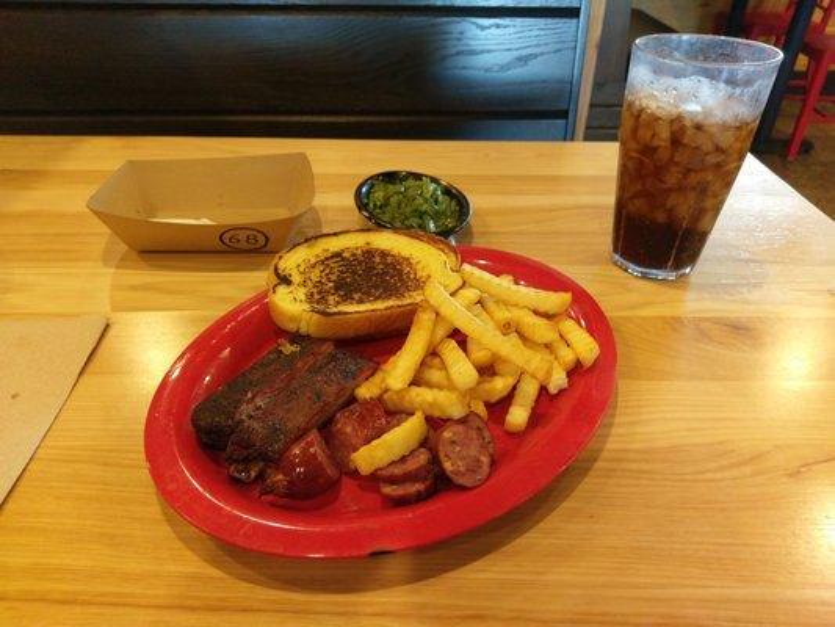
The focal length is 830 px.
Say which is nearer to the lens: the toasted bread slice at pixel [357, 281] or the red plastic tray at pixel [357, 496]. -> The red plastic tray
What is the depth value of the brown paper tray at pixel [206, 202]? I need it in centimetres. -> 69.9cm
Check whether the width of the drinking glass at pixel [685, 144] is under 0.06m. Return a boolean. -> False
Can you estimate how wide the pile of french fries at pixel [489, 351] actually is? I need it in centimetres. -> 13.8cm
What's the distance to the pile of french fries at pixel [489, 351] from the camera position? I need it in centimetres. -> 48.6cm
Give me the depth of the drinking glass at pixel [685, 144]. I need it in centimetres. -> 54.6cm
